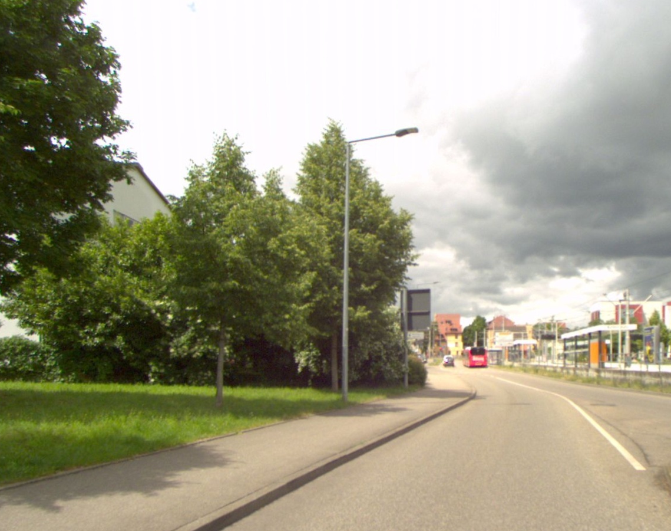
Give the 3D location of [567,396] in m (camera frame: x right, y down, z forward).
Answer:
(9.28, 5.11, 19.95)

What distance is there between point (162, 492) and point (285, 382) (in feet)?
59.3

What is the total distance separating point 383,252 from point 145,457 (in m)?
13.6

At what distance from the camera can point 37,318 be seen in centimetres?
2303

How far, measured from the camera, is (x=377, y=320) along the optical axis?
2027 cm

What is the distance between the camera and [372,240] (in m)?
18.6

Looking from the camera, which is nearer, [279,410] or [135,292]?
[279,410]

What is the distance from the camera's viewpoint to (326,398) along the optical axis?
1769cm

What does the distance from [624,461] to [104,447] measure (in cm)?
801

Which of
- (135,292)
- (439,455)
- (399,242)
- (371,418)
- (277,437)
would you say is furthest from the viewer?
(135,292)

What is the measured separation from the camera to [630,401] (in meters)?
16.8

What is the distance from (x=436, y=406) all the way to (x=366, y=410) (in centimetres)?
228

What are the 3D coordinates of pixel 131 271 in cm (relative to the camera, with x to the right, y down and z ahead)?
(-877, 46, 2514)

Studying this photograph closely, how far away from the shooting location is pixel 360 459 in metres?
8.39

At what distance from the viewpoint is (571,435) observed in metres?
9.88

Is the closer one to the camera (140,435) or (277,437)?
(140,435)

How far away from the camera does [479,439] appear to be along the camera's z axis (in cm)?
1010

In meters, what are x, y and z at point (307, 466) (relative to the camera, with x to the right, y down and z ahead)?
(-0.40, 2.91, 7.52)

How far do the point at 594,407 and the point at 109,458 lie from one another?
43.7ft

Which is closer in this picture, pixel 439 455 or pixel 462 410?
pixel 439 455

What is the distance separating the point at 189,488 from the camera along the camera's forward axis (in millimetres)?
6465

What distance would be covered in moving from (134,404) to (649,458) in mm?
12279

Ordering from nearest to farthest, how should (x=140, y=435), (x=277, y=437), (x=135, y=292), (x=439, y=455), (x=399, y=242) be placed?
(x=439, y=455) < (x=140, y=435) < (x=277, y=437) < (x=399, y=242) < (x=135, y=292)
